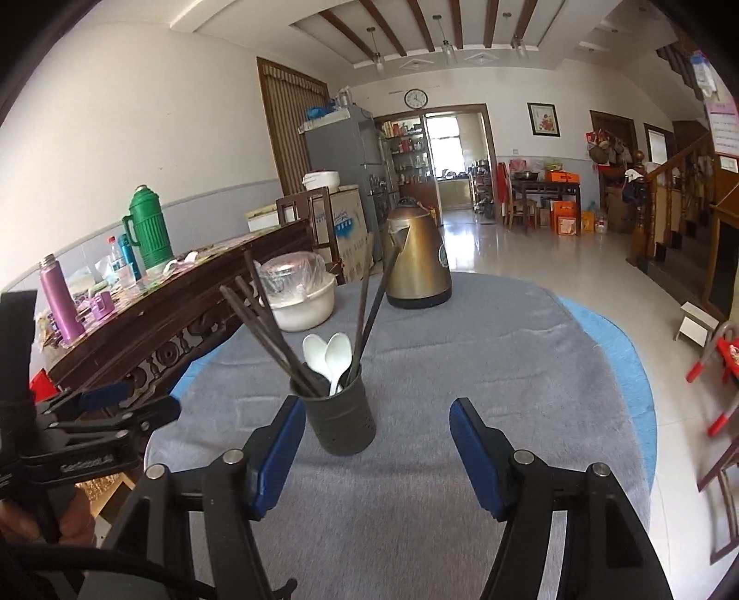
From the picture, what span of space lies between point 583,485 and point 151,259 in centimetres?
111.5

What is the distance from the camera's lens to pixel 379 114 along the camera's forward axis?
3.652m

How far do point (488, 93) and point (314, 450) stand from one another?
485.9 centimetres

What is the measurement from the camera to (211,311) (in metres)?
0.639

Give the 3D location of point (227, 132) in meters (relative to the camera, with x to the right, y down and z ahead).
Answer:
(-1.149, -1.512, 1.622)

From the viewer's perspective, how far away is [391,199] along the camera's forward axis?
3457 mm

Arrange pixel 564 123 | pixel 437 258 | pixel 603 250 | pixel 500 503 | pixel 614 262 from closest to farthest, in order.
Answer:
pixel 500 503
pixel 437 258
pixel 614 262
pixel 603 250
pixel 564 123

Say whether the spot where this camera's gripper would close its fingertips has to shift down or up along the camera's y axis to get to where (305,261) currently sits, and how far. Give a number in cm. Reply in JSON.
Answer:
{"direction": "up", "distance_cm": 17.0}

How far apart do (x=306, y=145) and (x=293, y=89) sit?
2.544ft

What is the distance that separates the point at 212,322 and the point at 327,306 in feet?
1.015

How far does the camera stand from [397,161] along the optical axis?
13.249ft

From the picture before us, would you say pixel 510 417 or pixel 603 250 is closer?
pixel 510 417

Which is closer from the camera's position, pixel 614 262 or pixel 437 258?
pixel 437 258

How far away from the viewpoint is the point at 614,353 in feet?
1.060

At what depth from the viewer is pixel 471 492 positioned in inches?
9.38

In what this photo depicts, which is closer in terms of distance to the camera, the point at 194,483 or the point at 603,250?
the point at 194,483

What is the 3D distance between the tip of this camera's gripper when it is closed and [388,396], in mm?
271

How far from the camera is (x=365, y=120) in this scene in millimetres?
2633

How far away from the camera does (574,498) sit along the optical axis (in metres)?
0.061

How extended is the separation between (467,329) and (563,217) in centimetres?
387.0

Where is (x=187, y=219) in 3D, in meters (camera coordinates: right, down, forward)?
(-1.196, -0.682, 1.444)

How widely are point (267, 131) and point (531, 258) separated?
9.393 ft

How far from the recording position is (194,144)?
1.374 m

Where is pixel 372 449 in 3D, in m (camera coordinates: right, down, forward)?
(-0.002, 0.147, 0.316)

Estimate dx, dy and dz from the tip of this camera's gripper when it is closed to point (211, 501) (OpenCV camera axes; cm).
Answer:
(-4.7, 1.4, -7.0)

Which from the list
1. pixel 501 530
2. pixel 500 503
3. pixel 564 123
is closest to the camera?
pixel 500 503

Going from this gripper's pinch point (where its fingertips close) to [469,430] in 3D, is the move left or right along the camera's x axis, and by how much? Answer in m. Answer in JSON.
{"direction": "right", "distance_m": 0.035}
